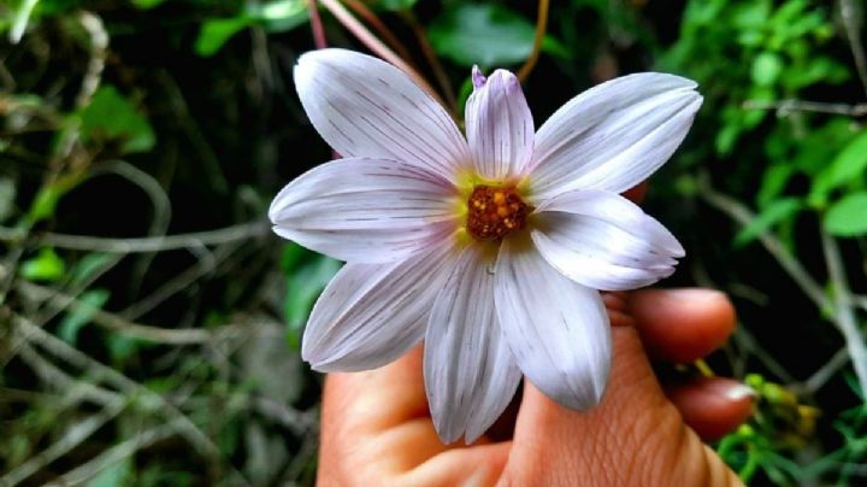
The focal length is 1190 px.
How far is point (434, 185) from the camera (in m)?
0.265
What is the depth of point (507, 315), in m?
0.260
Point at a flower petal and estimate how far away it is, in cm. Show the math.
Location: (467, 353)
Edges: (467, 443), (472, 245)
Apparent size = sqrt((472 - 467)^2 + (443 - 245)^2) = 198 px
Physical size ≈ 4.3 cm
Depth = focal length * physical size / apparent size = 1190 * 4.3 / 198 = 25.8 cm
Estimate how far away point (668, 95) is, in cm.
24.3
